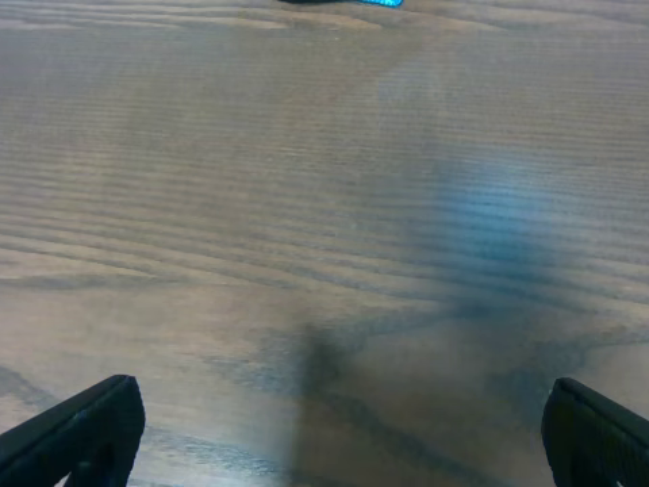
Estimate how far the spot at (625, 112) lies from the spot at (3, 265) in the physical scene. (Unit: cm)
Approximately 33.4 cm.

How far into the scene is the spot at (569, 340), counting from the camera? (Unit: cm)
Around 17.8 cm.

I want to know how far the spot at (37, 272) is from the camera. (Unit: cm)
That's 22.4 cm.

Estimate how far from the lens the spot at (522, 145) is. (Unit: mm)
Looks like 224 mm.

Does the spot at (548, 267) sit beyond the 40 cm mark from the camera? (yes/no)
No.

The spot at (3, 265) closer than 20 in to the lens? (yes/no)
Yes.

